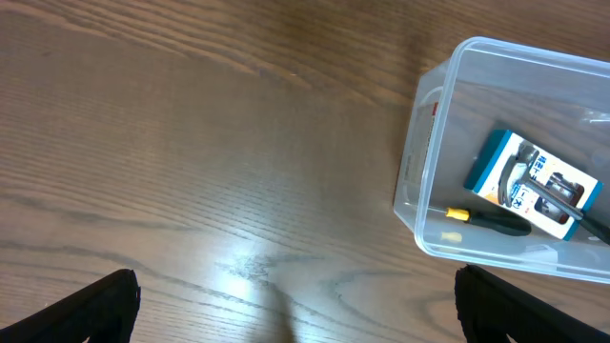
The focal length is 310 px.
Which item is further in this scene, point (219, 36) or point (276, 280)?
point (276, 280)

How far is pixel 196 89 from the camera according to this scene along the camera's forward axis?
33.1 centimetres

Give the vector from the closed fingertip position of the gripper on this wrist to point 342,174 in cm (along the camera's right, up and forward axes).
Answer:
(4.1, 3.0, 25.6)

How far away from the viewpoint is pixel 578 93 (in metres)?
0.341

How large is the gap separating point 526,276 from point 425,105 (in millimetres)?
259

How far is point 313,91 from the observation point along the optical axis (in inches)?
13.36

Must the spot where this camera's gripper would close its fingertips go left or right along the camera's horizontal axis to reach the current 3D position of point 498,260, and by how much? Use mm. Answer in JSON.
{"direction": "right", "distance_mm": 168}

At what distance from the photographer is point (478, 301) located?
83mm

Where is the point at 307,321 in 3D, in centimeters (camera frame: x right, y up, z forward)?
(0.0, -17.8, 36.6)

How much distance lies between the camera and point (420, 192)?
10.42 inches

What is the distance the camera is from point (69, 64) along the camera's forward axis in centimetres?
32.0

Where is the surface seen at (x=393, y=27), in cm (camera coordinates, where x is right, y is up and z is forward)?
(9.4, 15.8, 33.8)

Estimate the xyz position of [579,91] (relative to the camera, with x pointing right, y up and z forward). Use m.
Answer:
(0.295, 0.086, 0.332)

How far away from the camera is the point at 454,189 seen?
36.1 centimetres

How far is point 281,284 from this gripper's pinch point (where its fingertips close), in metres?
0.283

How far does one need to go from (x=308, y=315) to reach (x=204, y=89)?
285 mm

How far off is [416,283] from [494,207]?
5.09 inches

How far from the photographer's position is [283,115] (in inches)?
13.38

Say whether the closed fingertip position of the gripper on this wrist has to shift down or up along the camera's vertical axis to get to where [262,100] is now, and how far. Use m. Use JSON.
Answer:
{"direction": "up", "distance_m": 0.111}

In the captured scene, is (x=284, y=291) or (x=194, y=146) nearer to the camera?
(x=194, y=146)

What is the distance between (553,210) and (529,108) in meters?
0.119

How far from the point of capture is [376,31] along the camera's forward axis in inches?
13.27

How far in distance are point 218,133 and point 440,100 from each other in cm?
22.3

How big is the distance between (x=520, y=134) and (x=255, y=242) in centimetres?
33.2
